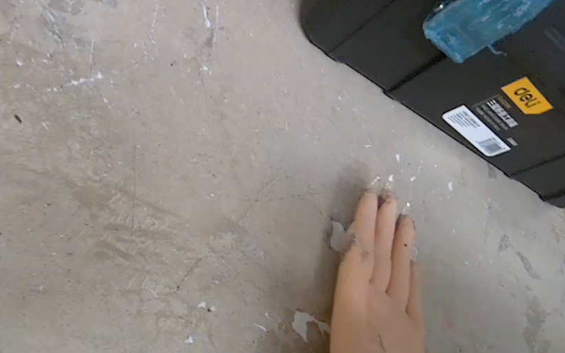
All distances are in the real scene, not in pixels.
A straight line from the spot at pixel (374, 276) to the spot at pixel (164, 288) would be 5.6 inches long.
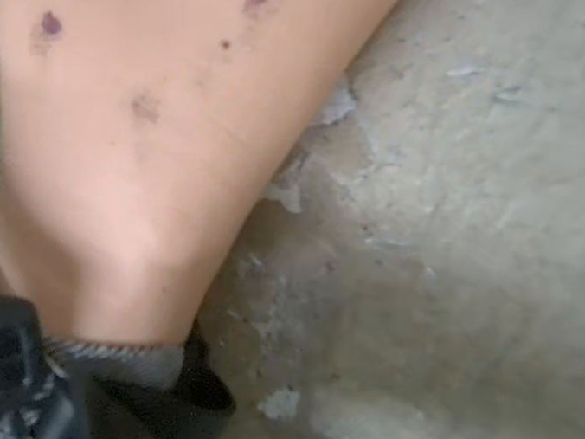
A straight line from the spot at pixel (176, 88) to the spot at pixel (47, 295) would be 1.7 inches long.
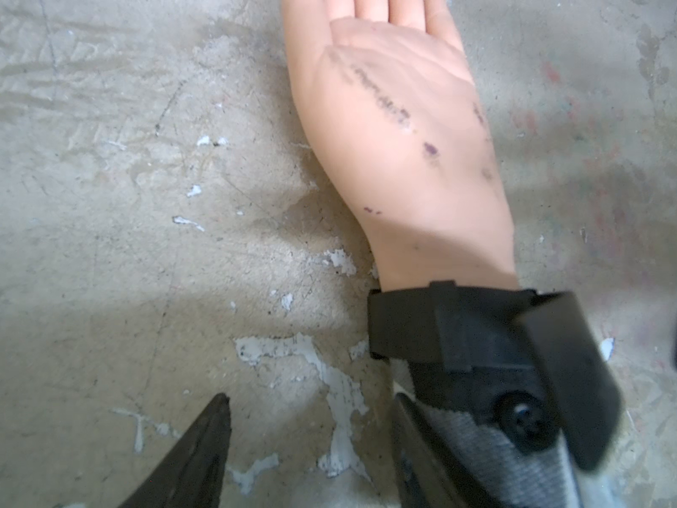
A straight line from the spot at pixel (411, 127) to the spot at pixel (149, 58) would be 4.2 inches long.
